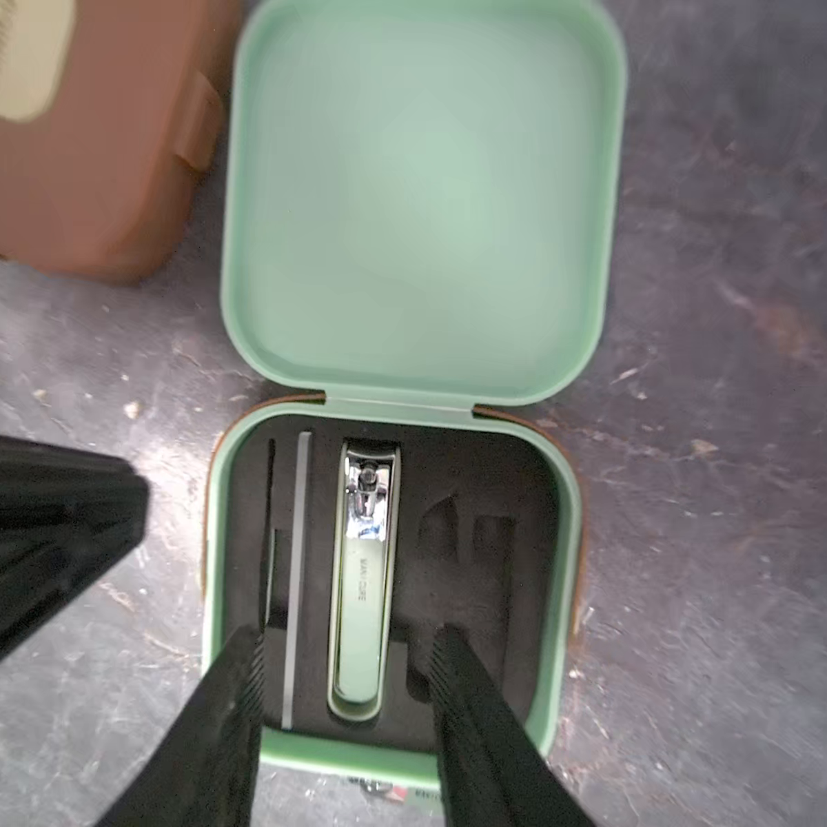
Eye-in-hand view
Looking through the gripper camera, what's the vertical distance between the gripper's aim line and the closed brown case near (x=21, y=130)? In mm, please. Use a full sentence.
To line the gripper up with the closed brown case near (x=21, y=130) in its own frame, it must move 93 millimeters up.
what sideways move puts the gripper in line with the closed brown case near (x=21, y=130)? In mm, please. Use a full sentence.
The horizontal offset in the image from the tool tip to the closed brown case near (x=21, y=130) is 90 millimeters left.
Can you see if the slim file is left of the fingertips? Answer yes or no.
Yes
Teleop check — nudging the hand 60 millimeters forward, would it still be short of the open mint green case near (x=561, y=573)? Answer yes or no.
No
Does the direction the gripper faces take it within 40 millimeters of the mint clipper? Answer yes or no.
Yes
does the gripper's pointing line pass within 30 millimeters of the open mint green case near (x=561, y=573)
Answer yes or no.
No
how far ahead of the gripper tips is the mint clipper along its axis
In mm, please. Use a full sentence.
In the pointing direction, the distance still to close between the jaws and the mint clipper is 48 millimeters.
